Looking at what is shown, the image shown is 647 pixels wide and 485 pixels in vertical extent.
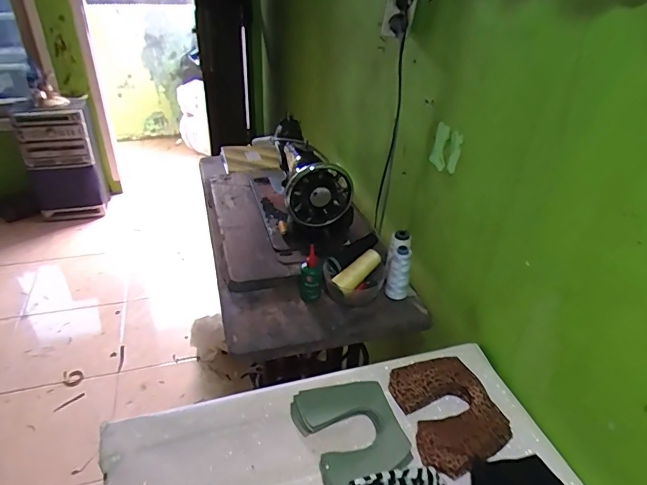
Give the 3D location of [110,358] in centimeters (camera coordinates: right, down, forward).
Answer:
(-77.9, 42.2, 162.3)

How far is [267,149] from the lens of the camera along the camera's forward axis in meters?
1.45

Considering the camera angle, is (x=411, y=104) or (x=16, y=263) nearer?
(x=411, y=104)

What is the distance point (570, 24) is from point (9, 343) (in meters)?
1.97

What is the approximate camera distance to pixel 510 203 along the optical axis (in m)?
0.68

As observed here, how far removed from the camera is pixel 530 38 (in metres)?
0.59

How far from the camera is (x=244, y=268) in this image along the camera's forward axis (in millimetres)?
900

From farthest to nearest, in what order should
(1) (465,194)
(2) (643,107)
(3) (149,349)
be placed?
(3) (149,349), (1) (465,194), (2) (643,107)

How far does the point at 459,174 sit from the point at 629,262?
36.0 cm

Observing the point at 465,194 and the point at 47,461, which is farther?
the point at 47,461

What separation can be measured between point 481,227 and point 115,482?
662 mm

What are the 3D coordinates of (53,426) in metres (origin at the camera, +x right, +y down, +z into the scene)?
(-0.847, 0.577, 1.391)

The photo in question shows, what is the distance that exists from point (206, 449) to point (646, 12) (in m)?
0.72

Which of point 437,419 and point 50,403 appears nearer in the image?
point 437,419

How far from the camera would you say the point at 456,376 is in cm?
69.5

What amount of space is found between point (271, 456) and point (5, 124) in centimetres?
225.4

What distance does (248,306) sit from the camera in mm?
864

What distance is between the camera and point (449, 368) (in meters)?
0.70

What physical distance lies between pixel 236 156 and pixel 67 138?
1.25m

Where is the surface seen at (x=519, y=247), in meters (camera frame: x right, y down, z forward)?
(0.295, 0.007, 0.667)

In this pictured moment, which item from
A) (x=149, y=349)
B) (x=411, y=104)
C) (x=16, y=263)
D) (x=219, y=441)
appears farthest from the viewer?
(x=16, y=263)

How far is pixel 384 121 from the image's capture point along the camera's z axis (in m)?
1.18

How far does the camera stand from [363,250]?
35.80 inches
